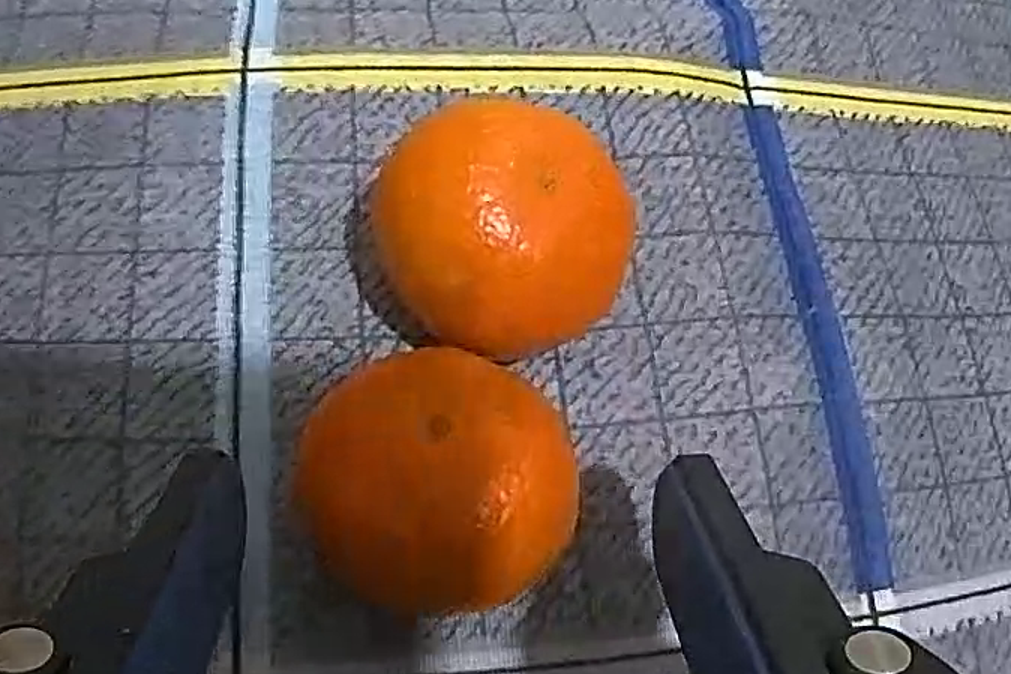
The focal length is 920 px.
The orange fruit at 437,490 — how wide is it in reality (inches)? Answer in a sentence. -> The orange fruit at 437,490 measures 1.4 inches across.
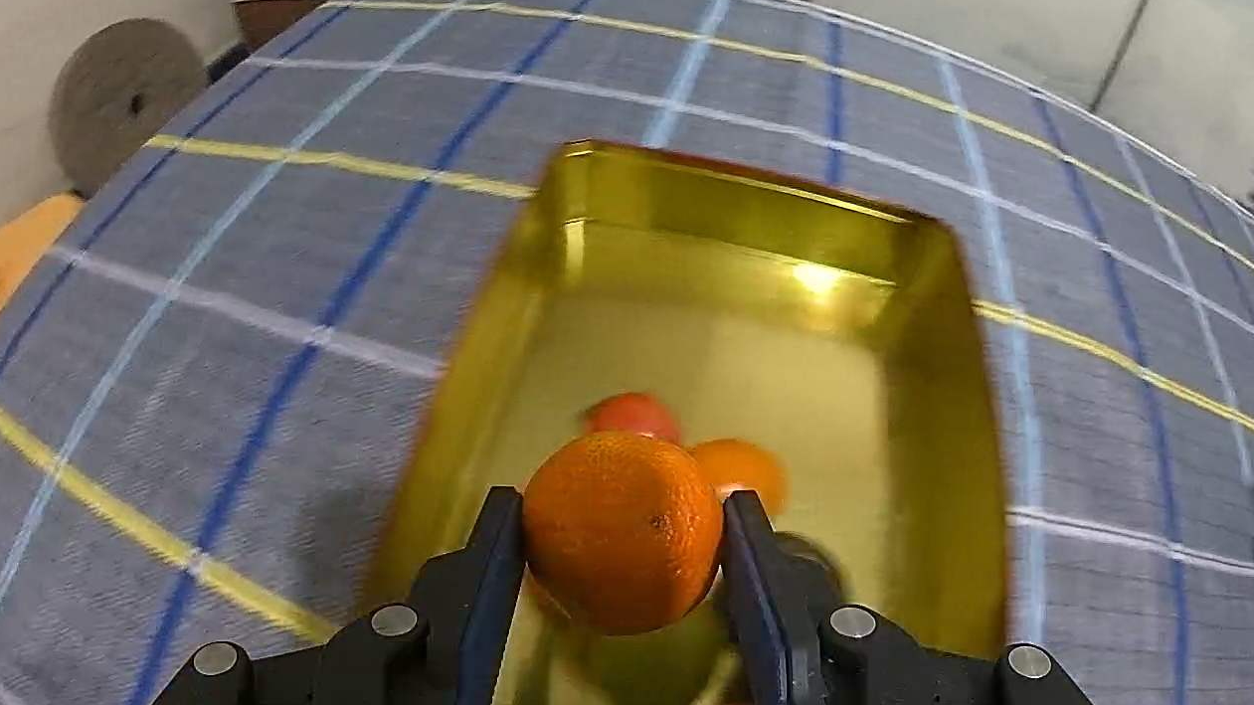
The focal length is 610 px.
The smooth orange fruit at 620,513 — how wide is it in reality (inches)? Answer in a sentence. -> The smooth orange fruit at 620,513 measures 1.4 inches across.
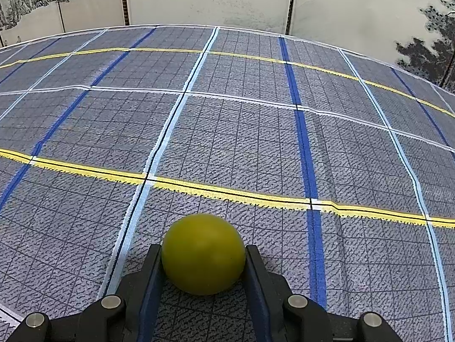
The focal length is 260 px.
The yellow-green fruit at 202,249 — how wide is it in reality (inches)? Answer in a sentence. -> The yellow-green fruit at 202,249 measures 1.3 inches across.
